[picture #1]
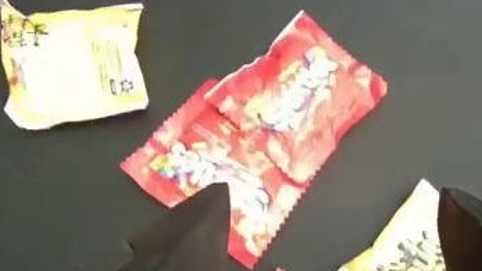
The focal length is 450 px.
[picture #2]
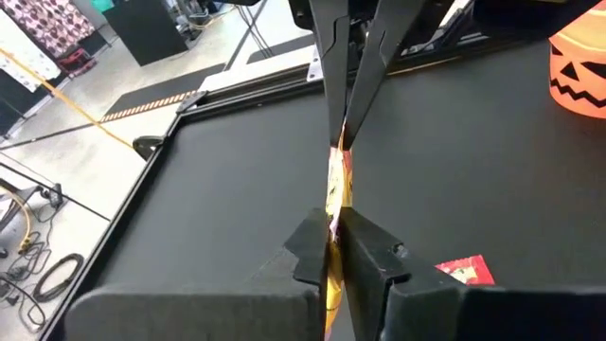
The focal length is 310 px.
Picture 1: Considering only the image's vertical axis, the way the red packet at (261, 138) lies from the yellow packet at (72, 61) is down.
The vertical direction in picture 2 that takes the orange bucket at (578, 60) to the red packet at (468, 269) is down.
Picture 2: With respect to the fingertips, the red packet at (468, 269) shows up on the right side of the frame.
